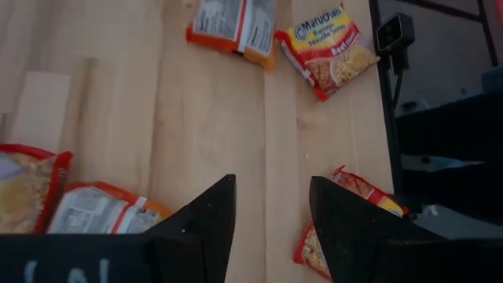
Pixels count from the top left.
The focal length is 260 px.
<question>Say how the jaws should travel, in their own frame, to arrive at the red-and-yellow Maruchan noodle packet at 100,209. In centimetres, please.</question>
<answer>Measured from the fingertips in gripper coordinates, the red-and-yellow Maruchan noodle packet at 100,209 lies 15.2 centimetres to the left, 8.2 centimetres down and 10.2 centimetres forward.</answer>
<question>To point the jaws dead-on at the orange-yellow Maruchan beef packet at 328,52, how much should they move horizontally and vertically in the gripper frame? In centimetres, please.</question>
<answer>To line the gripper up with the orange-yellow Maruchan beef packet at 328,52 in its own frame, it should move 9.5 centimetres to the right and 5.5 centimetres up.</answer>
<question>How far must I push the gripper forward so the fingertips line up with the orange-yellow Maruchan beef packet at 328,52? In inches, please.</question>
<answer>I'd say 11.0 inches.</answer>
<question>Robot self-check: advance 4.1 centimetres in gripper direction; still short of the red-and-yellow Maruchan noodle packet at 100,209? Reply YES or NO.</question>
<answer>YES</answer>
